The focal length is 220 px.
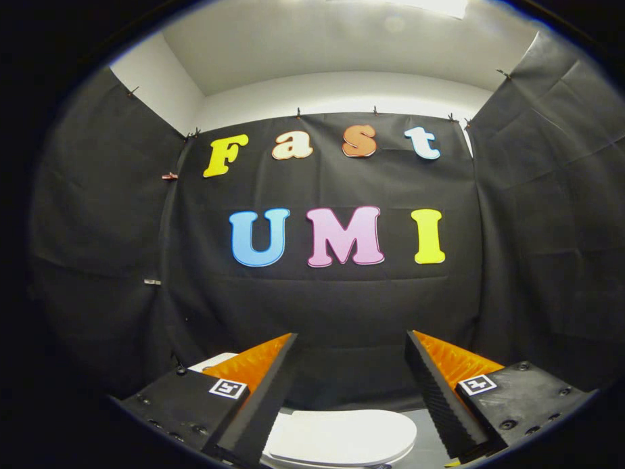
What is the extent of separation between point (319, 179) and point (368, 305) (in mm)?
777

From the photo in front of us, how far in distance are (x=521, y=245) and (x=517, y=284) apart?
0.21 metres

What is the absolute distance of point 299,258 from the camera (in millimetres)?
1013

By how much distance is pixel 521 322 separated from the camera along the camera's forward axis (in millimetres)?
554

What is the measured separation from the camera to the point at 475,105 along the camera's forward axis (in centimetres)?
167.3

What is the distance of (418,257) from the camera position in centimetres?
95.7

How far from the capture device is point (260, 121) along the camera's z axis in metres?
1.43

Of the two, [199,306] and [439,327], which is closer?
[439,327]

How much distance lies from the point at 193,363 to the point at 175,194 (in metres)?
1.15

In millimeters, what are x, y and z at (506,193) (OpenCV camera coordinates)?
(996, -262, 811)

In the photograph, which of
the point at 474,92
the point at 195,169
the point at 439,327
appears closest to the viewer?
the point at 439,327

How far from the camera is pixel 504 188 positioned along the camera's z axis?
0.84m

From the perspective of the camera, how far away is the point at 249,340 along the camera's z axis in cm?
92.3

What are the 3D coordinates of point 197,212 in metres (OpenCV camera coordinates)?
(-0.668, -0.143, 1.157)

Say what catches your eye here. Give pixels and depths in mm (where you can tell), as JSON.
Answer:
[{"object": "toilet lid", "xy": [341, 436]}, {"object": "grey floor", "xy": [429, 448]}, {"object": "black cloth wall", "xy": [333, 306], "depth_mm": 931}]

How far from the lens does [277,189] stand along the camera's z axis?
3.801ft

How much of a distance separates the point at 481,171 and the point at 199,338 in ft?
6.65

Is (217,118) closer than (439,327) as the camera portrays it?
No
